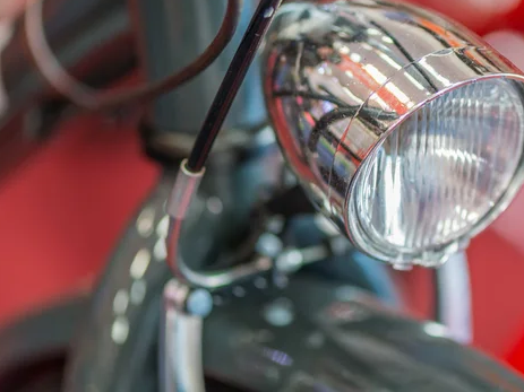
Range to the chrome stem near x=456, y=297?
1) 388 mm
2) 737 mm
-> 1) 388 mm
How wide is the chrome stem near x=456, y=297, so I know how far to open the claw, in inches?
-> 0.5 in.
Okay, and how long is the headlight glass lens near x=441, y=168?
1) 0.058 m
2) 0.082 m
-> 1) 0.058 m
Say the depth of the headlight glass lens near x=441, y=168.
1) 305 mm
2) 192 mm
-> 1) 305 mm
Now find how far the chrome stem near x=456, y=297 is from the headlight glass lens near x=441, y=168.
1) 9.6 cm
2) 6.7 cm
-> 1) 9.6 cm
